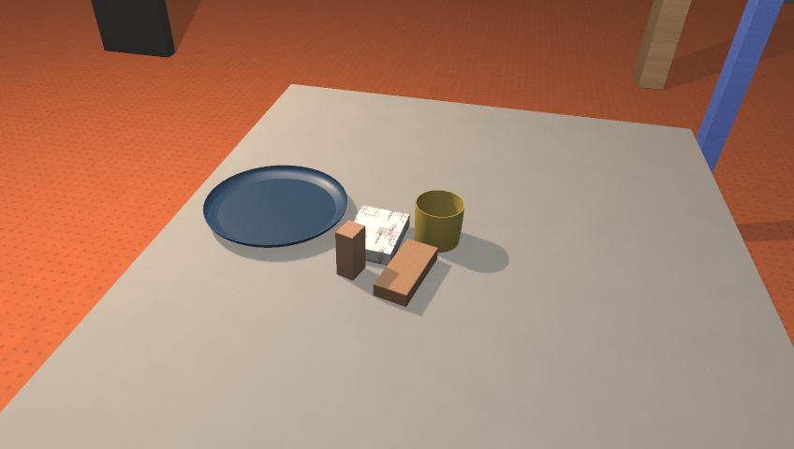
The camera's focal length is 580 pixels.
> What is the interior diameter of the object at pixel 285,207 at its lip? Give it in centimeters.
Roughly 22 cm.
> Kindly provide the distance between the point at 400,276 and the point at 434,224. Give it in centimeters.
Roughly 10 cm.
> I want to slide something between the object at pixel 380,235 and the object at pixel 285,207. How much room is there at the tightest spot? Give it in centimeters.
Roughly 2 cm.
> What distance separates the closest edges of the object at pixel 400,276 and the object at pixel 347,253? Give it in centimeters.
Roughly 4 cm.
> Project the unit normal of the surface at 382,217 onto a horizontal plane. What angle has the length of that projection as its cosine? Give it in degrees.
Roughly 90°.
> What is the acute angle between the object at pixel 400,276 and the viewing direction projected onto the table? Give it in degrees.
Roughly 23°.
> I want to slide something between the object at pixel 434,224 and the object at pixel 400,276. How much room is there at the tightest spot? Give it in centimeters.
Roughly 1 cm.
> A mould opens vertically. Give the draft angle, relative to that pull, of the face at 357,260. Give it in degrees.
Roughly 0°.
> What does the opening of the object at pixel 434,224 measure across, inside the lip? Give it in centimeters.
Roughly 7 cm.
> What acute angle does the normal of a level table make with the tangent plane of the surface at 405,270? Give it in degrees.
Roughly 90°.
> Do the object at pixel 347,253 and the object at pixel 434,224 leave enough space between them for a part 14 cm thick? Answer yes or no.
No.
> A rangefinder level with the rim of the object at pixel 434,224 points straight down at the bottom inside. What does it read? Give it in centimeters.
Roughly 6 cm.
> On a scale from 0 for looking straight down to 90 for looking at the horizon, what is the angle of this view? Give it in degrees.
Roughly 54°.
